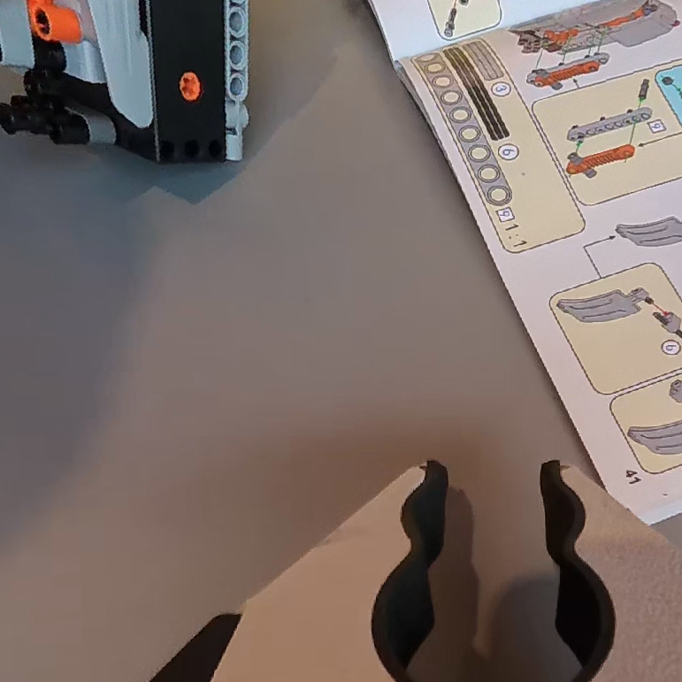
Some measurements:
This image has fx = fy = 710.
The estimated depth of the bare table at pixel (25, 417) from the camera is 8 inches.
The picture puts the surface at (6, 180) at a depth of 11 inches.
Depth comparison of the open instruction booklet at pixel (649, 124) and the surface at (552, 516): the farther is the open instruction booklet at pixel (649, 124).
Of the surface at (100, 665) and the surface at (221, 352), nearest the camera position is the surface at (100, 665).
